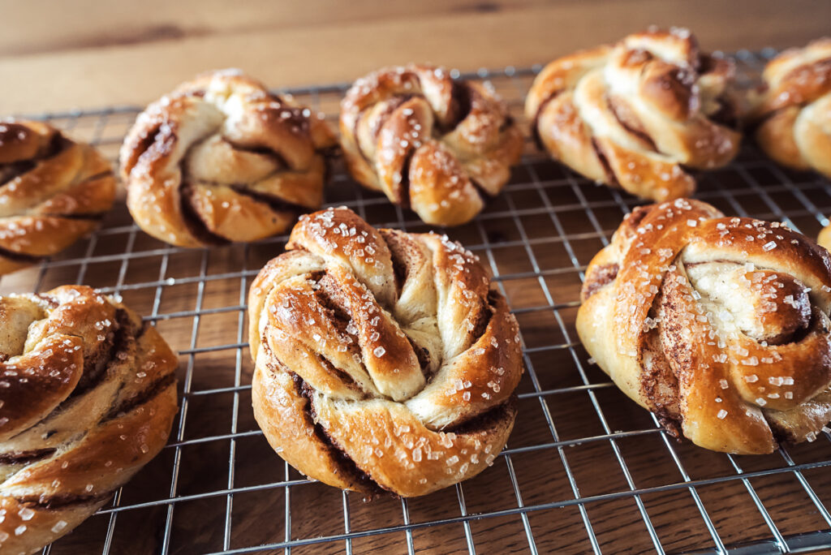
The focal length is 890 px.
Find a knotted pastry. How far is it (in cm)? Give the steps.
Location: (381, 358)
Edge pixels: (288, 243), (480, 471)
Apparent span = sqrt((480 - 288)^2 + (471 - 243)^2) = 298 px
True span: about 9.0 cm
Distance from the camera = focal length * true span / apparent span = 890 * 9.0 / 298 = 26.9 cm
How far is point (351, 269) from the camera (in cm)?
28.5
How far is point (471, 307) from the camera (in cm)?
28.3
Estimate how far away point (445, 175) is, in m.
0.342
